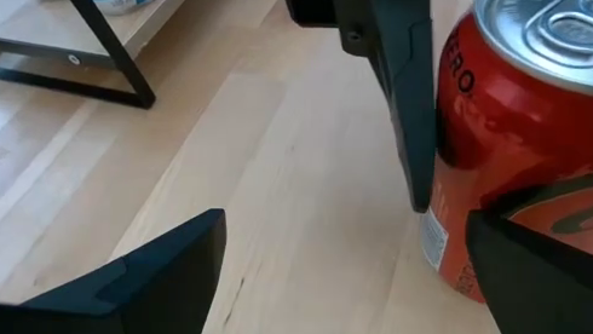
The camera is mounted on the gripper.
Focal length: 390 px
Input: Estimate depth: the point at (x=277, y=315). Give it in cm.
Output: 18.0 cm
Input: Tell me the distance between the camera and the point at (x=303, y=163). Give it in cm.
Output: 22.4 cm
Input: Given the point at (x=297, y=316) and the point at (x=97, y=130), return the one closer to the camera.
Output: the point at (x=297, y=316)
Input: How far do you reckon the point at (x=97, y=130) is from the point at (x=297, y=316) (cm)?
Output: 18.5 cm
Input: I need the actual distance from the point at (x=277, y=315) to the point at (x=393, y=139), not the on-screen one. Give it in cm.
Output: 11.4 cm
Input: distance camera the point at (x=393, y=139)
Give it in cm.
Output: 22.3 cm
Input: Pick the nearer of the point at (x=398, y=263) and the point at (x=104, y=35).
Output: the point at (x=398, y=263)
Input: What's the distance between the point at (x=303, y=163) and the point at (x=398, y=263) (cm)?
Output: 7.6 cm
